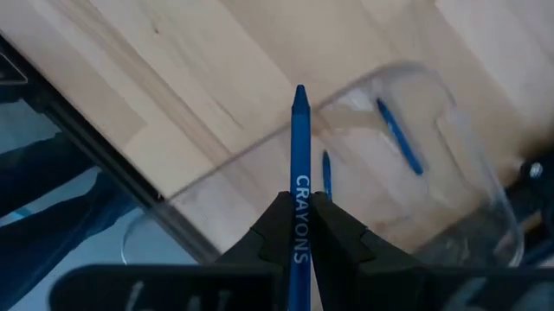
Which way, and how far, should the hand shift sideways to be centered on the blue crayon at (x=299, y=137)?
Left by 3 mm.
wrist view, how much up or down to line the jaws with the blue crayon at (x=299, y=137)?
Up by 25 mm.
